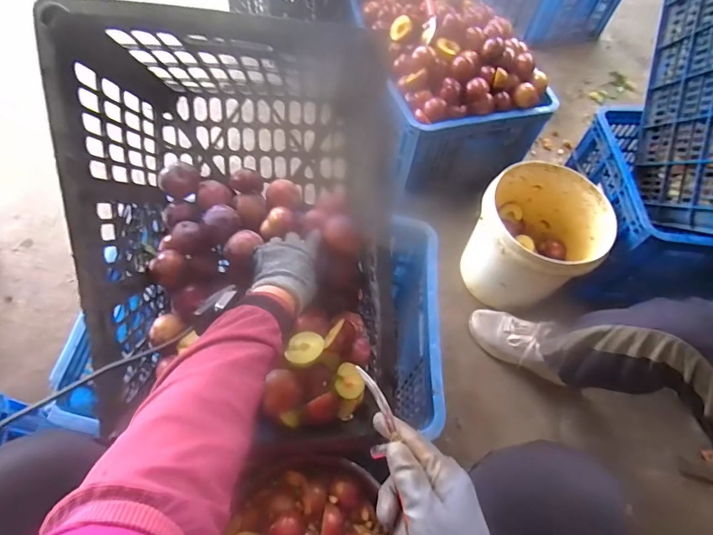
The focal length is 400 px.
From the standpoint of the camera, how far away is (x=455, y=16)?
2.929ft

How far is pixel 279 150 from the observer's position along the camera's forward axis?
2.216 ft

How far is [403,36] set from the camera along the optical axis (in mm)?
913

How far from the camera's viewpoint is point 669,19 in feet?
2.788

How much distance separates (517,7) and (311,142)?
1.296 m

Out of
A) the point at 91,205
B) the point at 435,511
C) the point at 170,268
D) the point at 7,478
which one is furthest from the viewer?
the point at 170,268

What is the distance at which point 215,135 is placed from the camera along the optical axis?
657 mm

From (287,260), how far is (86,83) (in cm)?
30.0

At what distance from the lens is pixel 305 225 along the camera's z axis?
0.621 meters

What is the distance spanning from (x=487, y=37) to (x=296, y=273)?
71.1cm

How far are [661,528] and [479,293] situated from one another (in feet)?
1.905

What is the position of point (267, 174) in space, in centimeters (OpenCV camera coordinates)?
(-15.1, -15.7, 67.8)

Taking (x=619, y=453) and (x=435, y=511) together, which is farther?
(x=619, y=453)

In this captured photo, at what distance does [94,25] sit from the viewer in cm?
41.7

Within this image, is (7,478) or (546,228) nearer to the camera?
(7,478)

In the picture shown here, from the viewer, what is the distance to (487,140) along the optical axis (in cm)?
88.2

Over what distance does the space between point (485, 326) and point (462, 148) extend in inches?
15.84

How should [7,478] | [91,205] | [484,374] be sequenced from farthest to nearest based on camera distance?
[484,374]
[91,205]
[7,478]

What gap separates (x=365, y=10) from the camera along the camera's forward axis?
3.278 ft

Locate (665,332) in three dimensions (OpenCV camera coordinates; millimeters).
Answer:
(391, 83, 508)

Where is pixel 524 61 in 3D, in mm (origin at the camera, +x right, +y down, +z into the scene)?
(363, -445, 868)

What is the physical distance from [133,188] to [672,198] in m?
1.010

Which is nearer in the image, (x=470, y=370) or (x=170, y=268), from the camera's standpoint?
(x=170, y=268)
